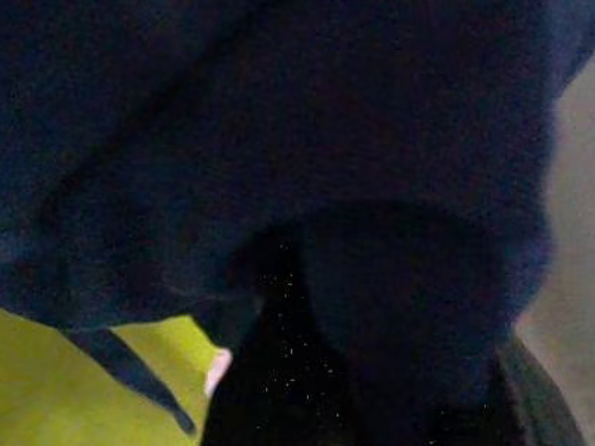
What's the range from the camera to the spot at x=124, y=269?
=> About 94 mm.
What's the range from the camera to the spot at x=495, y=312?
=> About 59 mm.
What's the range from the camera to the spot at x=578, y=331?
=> About 376 mm.
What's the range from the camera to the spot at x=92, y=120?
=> About 75 mm.
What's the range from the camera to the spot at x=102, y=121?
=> About 75 mm.
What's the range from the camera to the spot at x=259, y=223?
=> About 65 mm.
